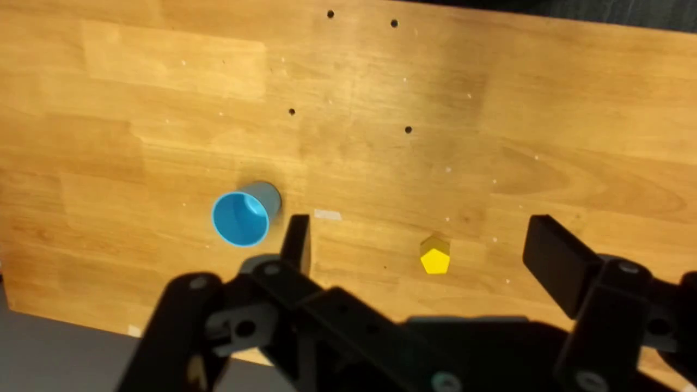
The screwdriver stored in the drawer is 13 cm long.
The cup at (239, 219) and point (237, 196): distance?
36 millimeters
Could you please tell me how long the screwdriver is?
13 cm
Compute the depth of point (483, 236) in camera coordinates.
552 millimeters
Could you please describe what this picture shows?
A black gripper is held over a wooden tabletop with a blue cup and a small yellow block that has a pentagon-shaped top.
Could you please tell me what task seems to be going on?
The gripper seems to be getting ready to pick up an object from the table.
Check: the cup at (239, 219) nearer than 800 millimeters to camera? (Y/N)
Y
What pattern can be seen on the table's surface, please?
It has a wood grain pattern with visible joined planks.
